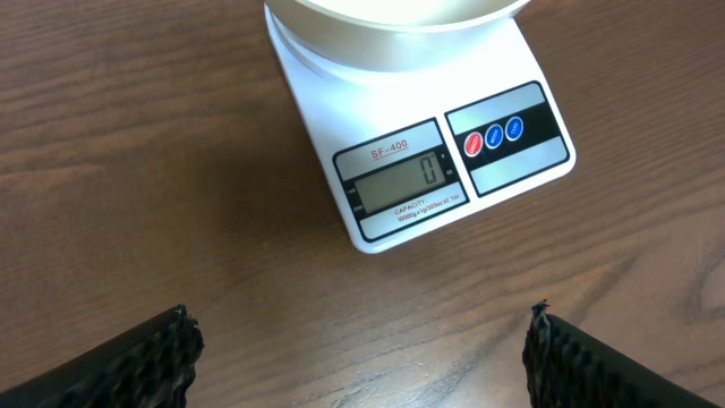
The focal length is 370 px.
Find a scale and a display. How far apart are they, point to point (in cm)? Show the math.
Scale: at (442, 137), depth ≈ 22.1 cm
Display: at (414, 176), depth ≈ 21.7 cm
Offset in the image plane ≈ 2.9 cm
Depth offset = 22.1 - 21.7 = 0.4 cm
Straight-line distance = √(offset in the image plane² + depth offset²) = √(2.9² + 0.4²) = 2.9 cm
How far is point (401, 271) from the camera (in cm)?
22.3
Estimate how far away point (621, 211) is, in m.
0.240
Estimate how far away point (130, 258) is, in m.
0.214
